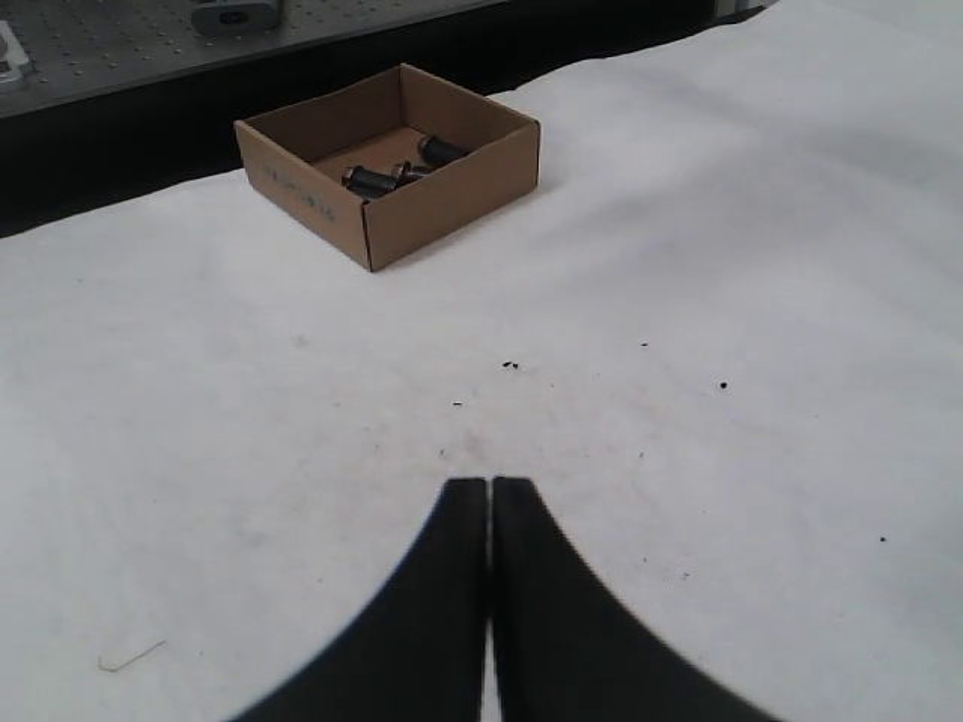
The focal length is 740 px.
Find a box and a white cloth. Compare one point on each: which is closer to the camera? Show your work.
Box: pixel (369, 134), depth ~ 58.3 cm
White cloth: pixel (232, 429), depth ~ 35.8 cm
Depths: 35.8 < 58.3
Answer: white cloth
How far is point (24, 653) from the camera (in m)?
0.28
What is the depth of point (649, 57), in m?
0.70
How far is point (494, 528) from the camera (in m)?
0.10
